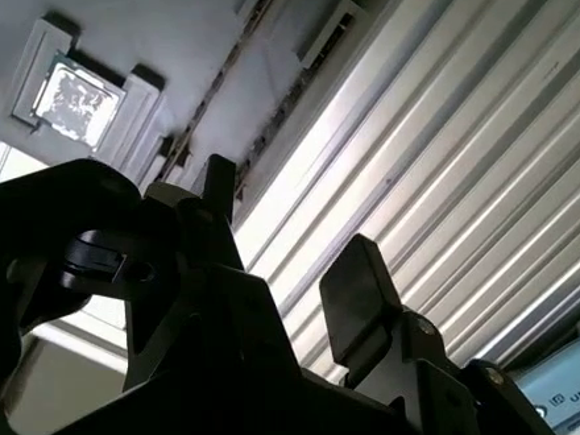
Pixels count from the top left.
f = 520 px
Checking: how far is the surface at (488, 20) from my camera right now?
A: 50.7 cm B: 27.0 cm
B

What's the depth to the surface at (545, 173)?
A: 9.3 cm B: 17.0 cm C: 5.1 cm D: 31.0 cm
D

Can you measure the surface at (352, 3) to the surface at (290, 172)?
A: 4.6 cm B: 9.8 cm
B

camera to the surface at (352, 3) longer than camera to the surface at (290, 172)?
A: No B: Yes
A

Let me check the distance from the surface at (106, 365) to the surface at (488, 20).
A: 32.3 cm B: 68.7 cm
A

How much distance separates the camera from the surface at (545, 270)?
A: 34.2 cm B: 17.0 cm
A

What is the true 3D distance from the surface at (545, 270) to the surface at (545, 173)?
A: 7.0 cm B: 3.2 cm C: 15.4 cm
A

